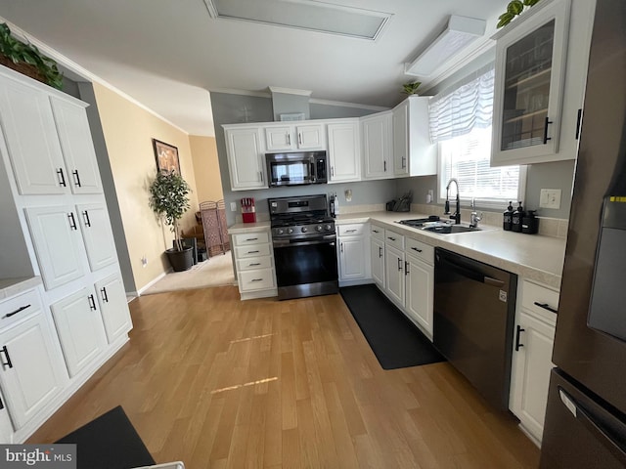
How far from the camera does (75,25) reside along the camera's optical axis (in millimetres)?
2207

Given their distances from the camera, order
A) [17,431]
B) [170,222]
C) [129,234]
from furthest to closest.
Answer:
1. [170,222]
2. [129,234]
3. [17,431]

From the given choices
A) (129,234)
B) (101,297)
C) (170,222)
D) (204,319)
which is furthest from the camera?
(170,222)

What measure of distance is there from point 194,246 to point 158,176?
4.61 ft

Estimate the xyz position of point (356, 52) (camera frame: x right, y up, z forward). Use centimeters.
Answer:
(40, 169, 238)

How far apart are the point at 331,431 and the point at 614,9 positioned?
77.6 inches

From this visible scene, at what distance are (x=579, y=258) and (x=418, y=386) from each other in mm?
1358

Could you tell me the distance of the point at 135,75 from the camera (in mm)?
3164

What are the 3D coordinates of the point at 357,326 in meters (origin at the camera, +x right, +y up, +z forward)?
(0.43, -0.90, 2.49)

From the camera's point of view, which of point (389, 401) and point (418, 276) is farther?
point (418, 276)

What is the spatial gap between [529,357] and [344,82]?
10.1ft

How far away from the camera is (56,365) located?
68.2 inches

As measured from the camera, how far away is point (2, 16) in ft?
7.00

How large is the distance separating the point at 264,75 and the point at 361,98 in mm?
1325

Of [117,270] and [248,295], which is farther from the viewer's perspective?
[248,295]

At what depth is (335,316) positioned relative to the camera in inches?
107

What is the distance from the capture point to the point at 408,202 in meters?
3.53

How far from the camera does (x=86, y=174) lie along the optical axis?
84.5 inches

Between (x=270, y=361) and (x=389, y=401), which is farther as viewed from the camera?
(x=270, y=361)

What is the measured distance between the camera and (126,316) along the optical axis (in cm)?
251

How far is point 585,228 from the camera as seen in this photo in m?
0.74

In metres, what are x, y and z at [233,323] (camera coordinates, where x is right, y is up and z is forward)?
(-0.85, -0.95, 2.72)

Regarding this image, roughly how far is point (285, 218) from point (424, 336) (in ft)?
6.97
